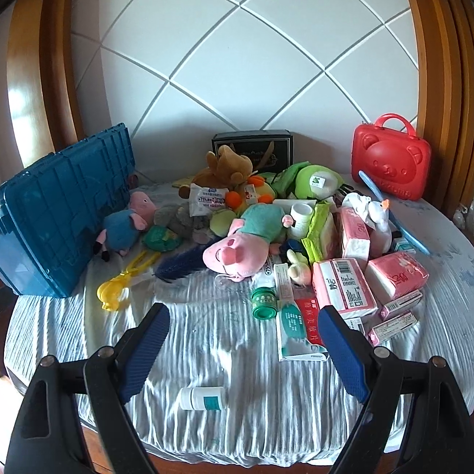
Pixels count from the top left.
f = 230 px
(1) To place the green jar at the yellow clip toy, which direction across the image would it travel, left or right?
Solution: left
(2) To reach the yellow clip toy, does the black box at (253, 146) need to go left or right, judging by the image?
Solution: left
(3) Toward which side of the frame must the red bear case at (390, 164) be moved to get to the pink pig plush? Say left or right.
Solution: left
